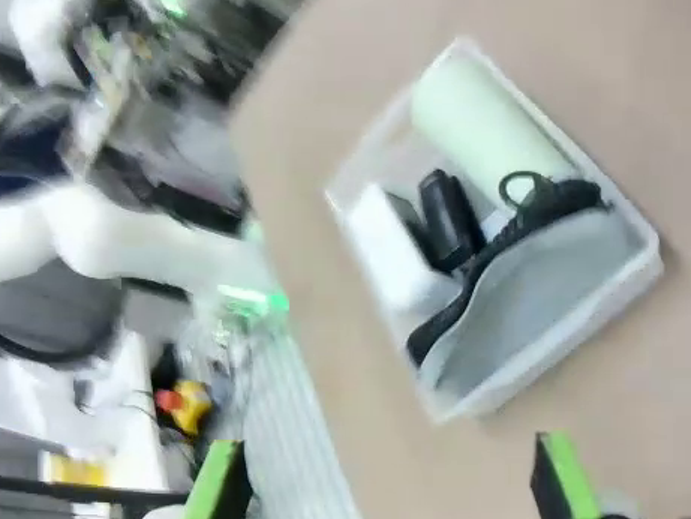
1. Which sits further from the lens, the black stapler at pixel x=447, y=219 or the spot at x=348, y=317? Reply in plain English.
the spot at x=348, y=317
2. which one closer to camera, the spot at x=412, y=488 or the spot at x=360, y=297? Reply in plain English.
It's the spot at x=412, y=488.
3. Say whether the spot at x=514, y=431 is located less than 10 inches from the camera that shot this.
Nope.
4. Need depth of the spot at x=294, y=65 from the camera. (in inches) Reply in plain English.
Close to 33.6 inches.
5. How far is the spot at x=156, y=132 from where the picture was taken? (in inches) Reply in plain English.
Roughly 90.7 inches.
